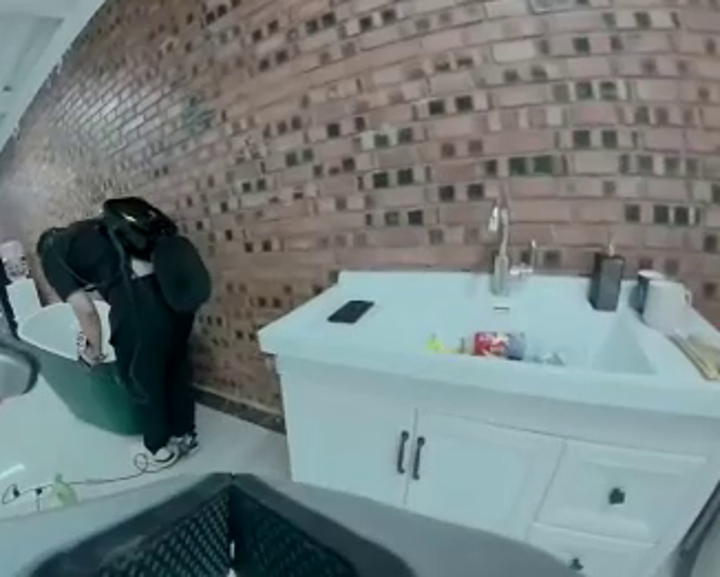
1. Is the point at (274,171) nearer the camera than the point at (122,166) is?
yep
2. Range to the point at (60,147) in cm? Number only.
170.6
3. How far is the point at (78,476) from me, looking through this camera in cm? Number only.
106.6
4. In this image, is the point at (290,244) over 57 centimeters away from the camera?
yep
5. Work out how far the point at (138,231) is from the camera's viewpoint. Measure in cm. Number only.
91.3
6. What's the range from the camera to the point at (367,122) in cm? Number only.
102.5
